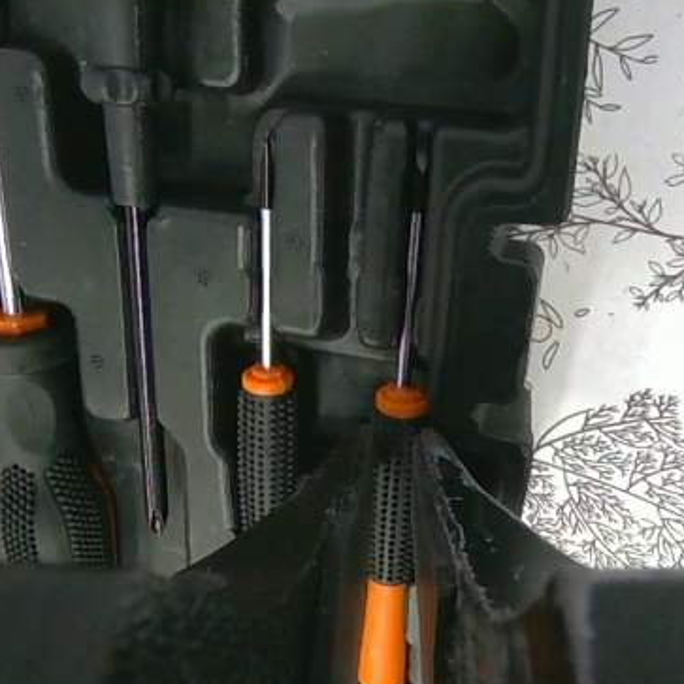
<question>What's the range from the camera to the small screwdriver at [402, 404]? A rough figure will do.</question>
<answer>approx. 0.14 m</answer>
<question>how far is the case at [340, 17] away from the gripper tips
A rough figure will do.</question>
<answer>approx. 0.08 m</answer>
